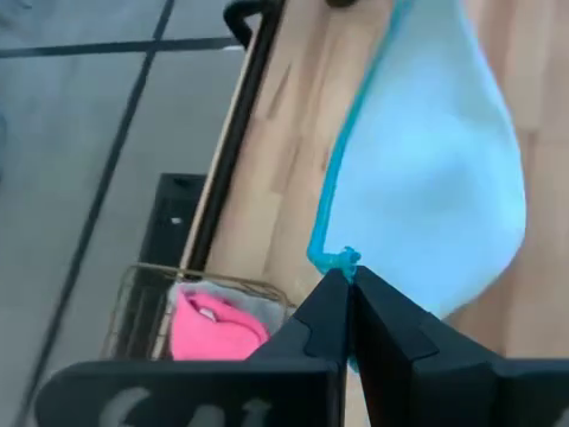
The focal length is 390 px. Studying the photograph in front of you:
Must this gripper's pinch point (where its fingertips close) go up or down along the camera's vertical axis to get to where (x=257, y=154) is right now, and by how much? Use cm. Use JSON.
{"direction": "up", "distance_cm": 11.0}

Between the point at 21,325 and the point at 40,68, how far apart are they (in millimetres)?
1650

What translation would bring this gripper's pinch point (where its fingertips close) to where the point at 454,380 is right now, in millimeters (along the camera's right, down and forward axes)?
(2, -1, -66)

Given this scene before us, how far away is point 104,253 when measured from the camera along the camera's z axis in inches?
73.91

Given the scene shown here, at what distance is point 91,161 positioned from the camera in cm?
210.8

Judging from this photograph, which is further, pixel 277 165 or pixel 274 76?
pixel 274 76

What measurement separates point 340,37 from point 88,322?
1.730m

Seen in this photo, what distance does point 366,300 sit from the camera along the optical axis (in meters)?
0.081

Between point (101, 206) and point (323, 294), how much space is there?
6.893 ft

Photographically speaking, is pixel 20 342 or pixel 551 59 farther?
pixel 20 342

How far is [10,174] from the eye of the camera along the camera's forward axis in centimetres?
239.3

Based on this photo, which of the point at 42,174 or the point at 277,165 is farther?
the point at 42,174

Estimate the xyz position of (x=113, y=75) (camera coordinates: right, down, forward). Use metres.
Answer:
(-0.974, -0.789, 2.261)

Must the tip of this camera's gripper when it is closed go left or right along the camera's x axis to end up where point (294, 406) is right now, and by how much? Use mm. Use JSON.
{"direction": "left", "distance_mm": 17}

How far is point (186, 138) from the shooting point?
1.872 m

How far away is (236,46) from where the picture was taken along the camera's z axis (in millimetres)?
1914

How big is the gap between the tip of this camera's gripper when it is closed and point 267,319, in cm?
33.1

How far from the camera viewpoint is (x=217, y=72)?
1914 millimetres

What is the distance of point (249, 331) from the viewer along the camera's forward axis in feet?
1.320

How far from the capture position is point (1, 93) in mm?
2704

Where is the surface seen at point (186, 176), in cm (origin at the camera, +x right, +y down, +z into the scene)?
(-24.8, -9.5, 100.3)

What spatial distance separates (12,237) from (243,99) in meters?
2.155

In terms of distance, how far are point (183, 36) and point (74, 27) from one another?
0.978 meters

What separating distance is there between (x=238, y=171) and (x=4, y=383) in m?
2.028

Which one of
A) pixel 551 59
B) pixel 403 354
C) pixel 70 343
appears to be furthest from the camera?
pixel 70 343

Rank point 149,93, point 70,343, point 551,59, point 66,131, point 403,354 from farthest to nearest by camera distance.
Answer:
point 66,131, point 149,93, point 70,343, point 551,59, point 403,354

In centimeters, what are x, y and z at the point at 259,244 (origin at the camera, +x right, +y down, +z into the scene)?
(-3.5, 4.4, 54.6)
